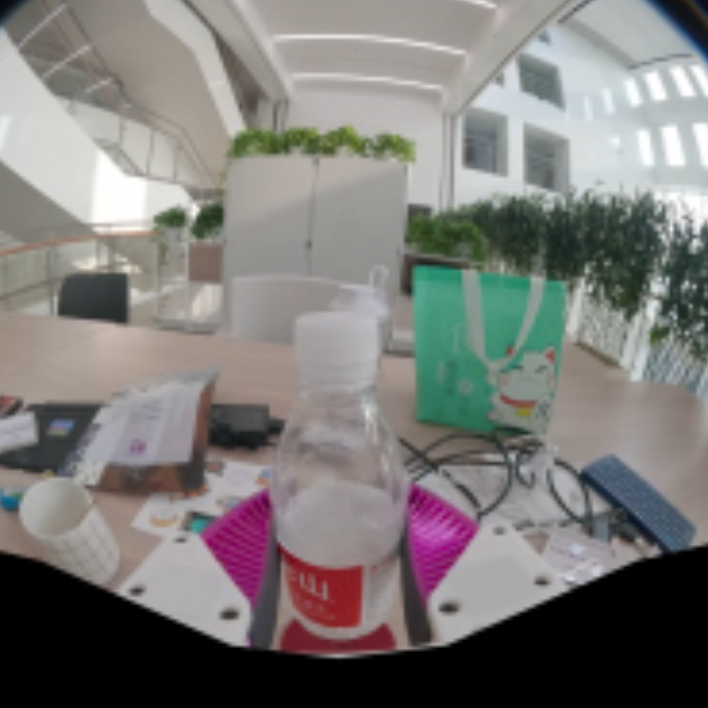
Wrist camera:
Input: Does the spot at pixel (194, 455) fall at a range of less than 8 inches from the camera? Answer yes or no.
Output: no
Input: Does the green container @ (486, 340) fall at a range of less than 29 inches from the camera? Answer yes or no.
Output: yes
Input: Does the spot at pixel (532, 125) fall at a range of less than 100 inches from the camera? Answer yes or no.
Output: no
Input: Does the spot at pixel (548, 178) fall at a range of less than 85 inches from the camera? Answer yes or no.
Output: no
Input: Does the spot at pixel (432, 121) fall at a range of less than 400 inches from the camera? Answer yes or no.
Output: yes
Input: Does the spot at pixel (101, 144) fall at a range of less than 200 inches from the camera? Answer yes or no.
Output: yes
